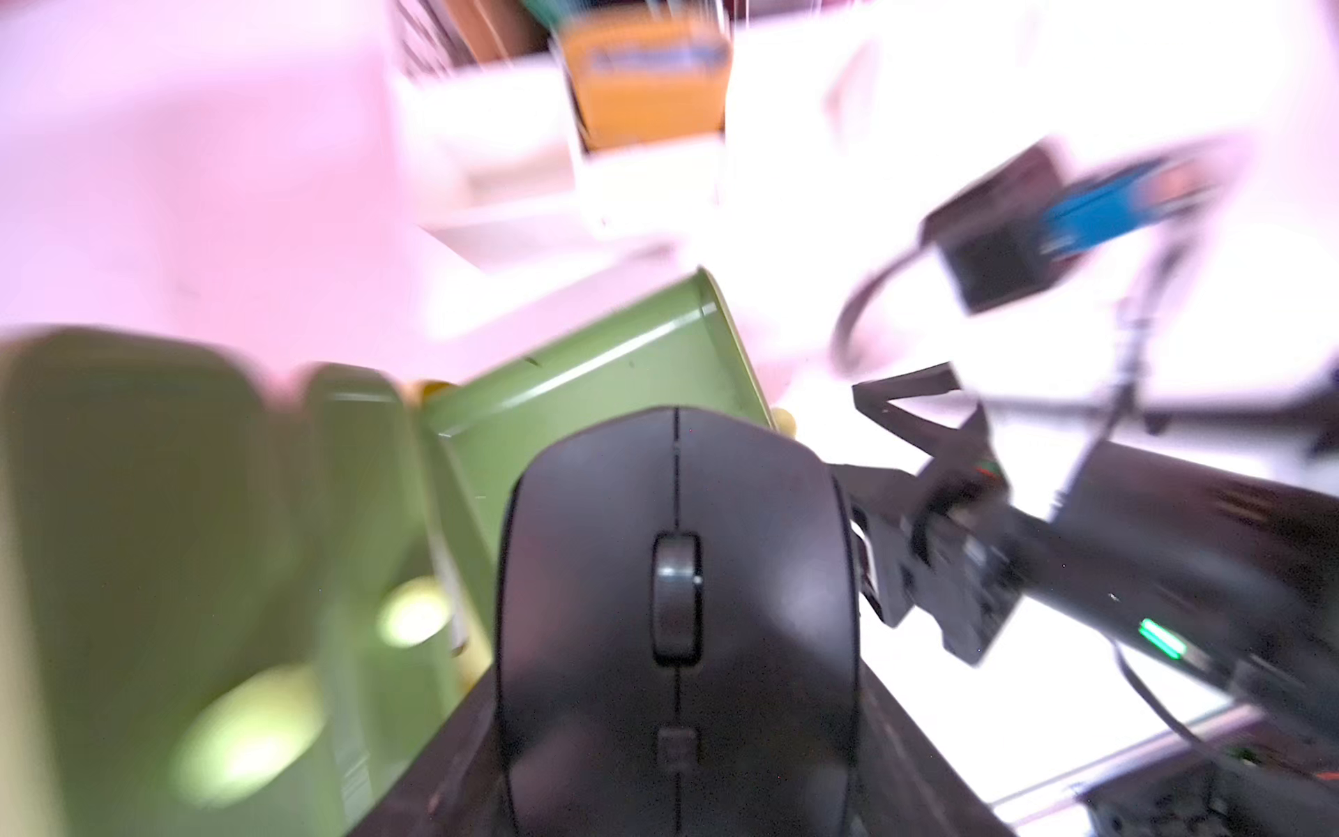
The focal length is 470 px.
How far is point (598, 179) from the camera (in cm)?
26.2
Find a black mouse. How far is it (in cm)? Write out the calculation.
Position in the image: (681, 637)
Endpoints: (498, 622), (856, 622)
Size in the image = 856 − 498 = 358 px
True size ≈ 5.3 cm
Distance from the camera = focal length × true size ÷ size in the image = 470 × 5.3 ÷ 358 = 7.0 cm
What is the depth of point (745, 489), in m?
0.071
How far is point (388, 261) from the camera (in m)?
0.324
